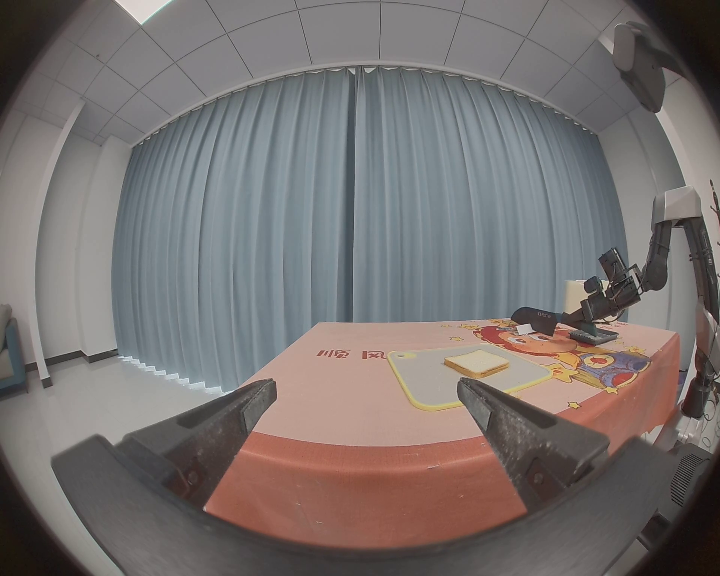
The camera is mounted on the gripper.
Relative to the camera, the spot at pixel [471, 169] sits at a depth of 1121 millimeters.
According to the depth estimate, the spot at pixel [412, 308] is 1181 millimeters from the camera.
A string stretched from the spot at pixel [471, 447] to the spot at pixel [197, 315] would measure 1767 millimeters.
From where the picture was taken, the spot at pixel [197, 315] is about 1243 millimeters away.
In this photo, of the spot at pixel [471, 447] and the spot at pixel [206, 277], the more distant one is the spot at pixel [206, 277].
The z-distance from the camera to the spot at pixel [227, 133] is 1194 millimeters.
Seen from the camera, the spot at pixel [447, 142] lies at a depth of 1128 millimeters.
